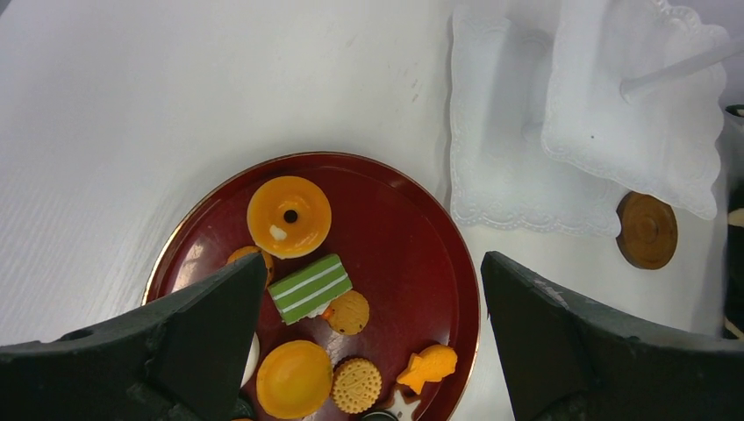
(1) If this photo were flipped top to bottom, would the orange fish-shaped sweet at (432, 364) appear to the right or left of the orange donut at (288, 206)?
Solution: Right.
(2) If the gripper swept sideways toward the green striped cake, which of its sides, left or right, would the gripper reach first, as seen from the camera?
Solution: Right.
(3) If the aim is to nudge the orange fish-shaped sweet so it ends up nearer the green striped cake, should the gripper contact the orange fish-shaped sweet on its right or left side from the camera's perspective?
Solution: Right.
(4) If this photo were flipped upside down, would the green striped cake appear above the orange fish-shaped sweet?
Solution: No.
